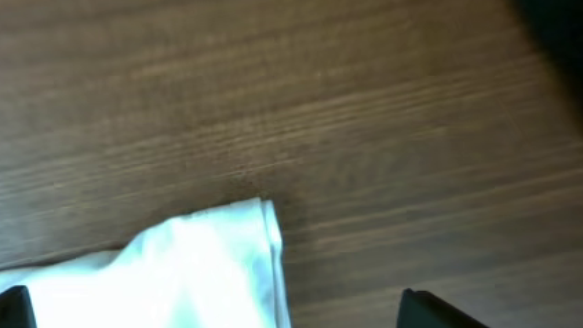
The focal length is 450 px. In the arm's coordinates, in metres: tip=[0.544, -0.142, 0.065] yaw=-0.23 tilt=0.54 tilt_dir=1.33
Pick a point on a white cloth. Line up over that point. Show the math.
White cloth: at (164, 321)
Going straight down, the gripper lands at: (225, 264)
Offset right in the picture: about -0.022 m
Offset up in the picture: about -0.022 m
Picture right, in the arm's axes = (cos(yaw), sin(yaw)) = (cos(-0.23), sin(-0.23)) = (0.974, -0.228)
Picture up, in the arm's axes = (-sin(yaw), cos(yaw)) = (0.228, 0.974)
Move = offset right * picture right + offset up * picture up = -0.022 * (0.974, -0.228) + (-0.022) * (0.228, 0.974) = (-0.026, -0.016) m
Target = tip + move = (0.544, -0.142) + (-0.026, -0.016) = (0.518, -0.158) m
Distance to move = sqrt((-0.026)^2 + (-0.016)^2) = 0.031 m
Lined up to begin with (within 0.02 m)? 0.031 >= 0.02, so no
